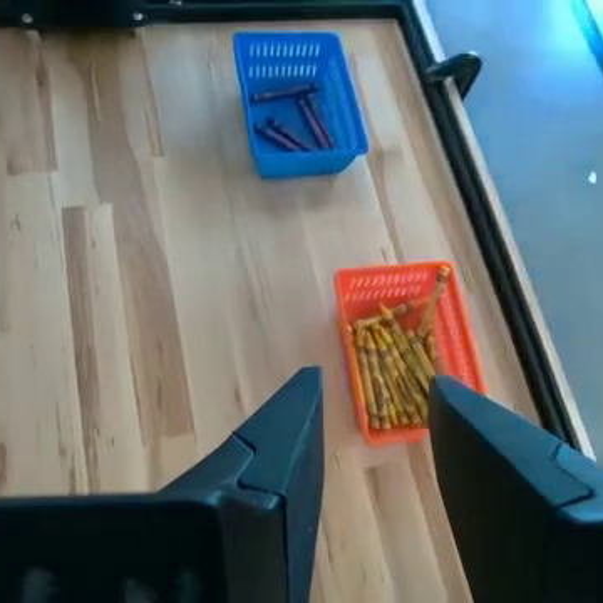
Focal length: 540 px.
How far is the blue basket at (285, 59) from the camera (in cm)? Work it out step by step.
True size ≈ 11.9 cm
Edges: (245, 110), (354, 90)
Size in pixels = √((354 − 245)² + (110 − 90)²) = 111 px
Depth = focal length × true size ÷ size in pixels = 540 × 11.9 ÷ 111 = 57.9 cm
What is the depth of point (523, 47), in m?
2.016
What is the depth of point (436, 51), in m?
0.650
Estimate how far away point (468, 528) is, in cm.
8.5
